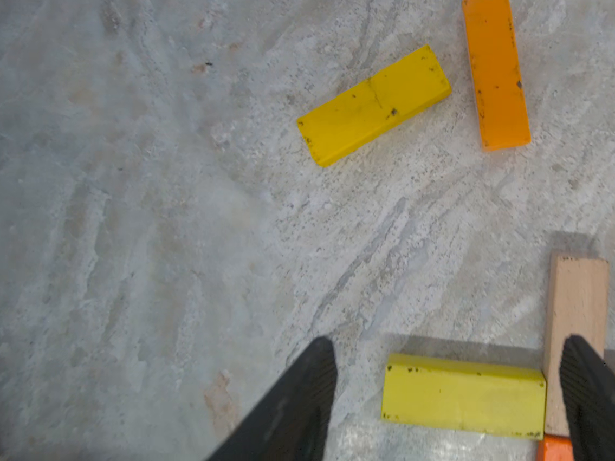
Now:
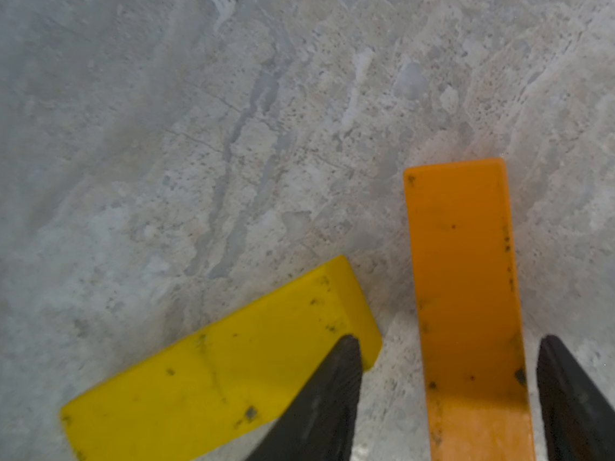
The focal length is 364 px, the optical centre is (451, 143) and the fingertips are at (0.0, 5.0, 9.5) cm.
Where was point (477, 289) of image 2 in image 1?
[497, 47]
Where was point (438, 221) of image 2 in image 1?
[478, 19]
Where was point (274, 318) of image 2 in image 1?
[404, 66]
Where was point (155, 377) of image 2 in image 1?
[346, 99]
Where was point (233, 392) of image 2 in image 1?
[385, 102]
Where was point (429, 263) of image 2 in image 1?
[475, 39]
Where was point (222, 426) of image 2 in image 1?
[380, 119]
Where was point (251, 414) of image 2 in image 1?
[394, 112]
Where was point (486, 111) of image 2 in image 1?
out of view
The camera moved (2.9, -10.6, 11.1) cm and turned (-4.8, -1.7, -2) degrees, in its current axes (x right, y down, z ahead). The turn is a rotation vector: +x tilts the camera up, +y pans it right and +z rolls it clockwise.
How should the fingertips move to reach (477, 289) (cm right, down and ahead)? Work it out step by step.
In image 1: (497, 47)
Lens distortion: small, but non-square pixels can throw off triangulation
Depth by eye ≈ 9.8 cm
Right of the camera ≈ 0.7 cm
Down from the camera ≈ 3.7 cm
From the fingertips = (right, down, depth) - fingertips = (0.7, 3.7, 9.8) - (0.0, 5.0, 9.5) = (0.7, -1.3, 0.3) cm
Between the fingers? maybe
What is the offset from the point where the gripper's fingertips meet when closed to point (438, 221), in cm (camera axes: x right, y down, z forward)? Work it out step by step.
In image 1: (478, 19)
Lens distortion: small, but non-square pixels can throw off triangulation
Depth by eye ≈ 9.9 cm
Right of the camera = (x - centre x) · depth / focal length = (438 - 451) · 9.9 / 364 = -0.4 cm
Down from the camera = (y - centre y) · depth / focal length = (221 - 143) · 9.9 / 364 = 2.1 cm
From the fingertips = (right, down, depth) - fingertips = (-0.4, 2.1, 9.9) - (0.0, 5.0, 9.5) = (-0.4, -2.9, 0.4) cm
Between the fingers? no
